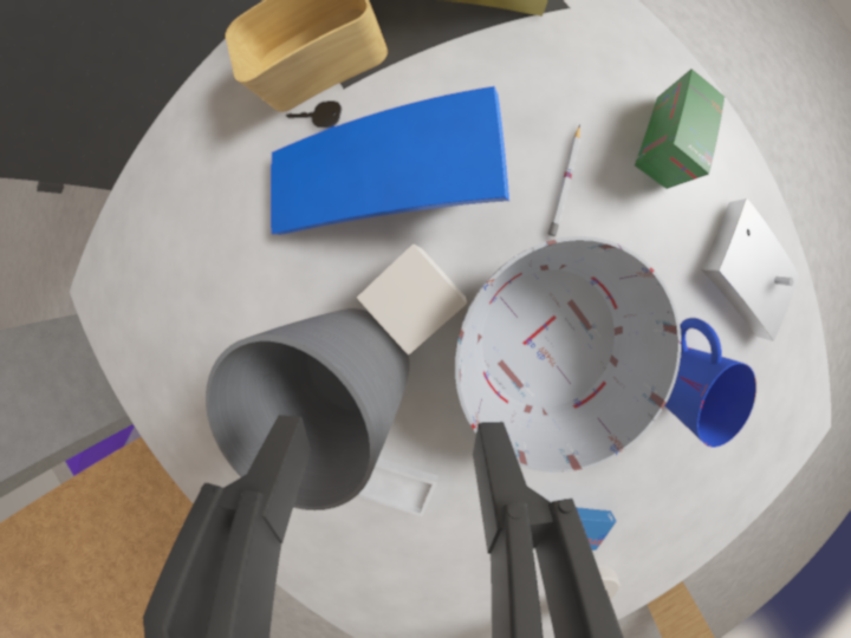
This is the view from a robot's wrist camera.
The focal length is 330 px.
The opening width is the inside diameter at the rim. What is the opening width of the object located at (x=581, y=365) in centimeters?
16

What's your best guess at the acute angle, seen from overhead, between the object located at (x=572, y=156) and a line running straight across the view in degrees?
73

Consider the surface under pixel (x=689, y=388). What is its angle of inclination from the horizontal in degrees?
86

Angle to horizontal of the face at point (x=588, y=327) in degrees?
0

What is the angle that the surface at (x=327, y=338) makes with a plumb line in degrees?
1

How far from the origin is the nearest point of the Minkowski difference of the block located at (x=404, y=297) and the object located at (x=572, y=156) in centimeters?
9

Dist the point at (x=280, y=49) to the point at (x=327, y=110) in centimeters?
12

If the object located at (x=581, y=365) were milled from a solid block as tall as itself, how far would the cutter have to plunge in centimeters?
7

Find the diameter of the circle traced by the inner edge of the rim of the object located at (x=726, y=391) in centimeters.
7

